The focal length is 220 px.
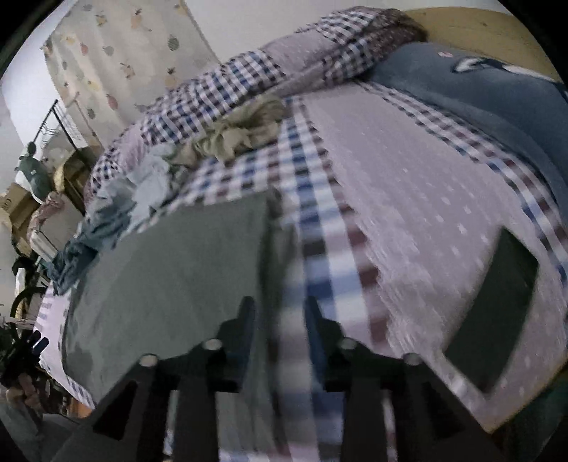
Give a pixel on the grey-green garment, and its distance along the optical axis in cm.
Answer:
(178,267), 26.4 cm

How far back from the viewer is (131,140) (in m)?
0.747

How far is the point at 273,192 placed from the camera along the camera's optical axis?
33.2cm

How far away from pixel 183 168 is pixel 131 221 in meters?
0.198

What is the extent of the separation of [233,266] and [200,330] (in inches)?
3.03

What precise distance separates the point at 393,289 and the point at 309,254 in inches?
3.63

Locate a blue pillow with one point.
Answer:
(497, 89)

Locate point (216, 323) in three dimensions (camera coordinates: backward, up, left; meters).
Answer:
(-0.195, -0.073, 0.061)

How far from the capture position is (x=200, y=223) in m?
0.313

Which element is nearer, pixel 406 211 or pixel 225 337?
pixel 225 337

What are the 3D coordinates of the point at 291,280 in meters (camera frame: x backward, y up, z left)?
(-0.209, -0.033, -0.011)

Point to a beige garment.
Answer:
(234, 135)

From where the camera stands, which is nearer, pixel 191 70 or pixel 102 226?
pixel 102 226

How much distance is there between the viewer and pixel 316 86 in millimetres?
666

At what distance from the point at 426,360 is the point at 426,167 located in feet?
0.943

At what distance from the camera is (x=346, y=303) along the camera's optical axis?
17.5 cm

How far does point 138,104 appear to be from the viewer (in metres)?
0.983

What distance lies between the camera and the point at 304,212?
274 mm

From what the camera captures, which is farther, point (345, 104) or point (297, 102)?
point (297, 102)

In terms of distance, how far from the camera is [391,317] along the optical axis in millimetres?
152
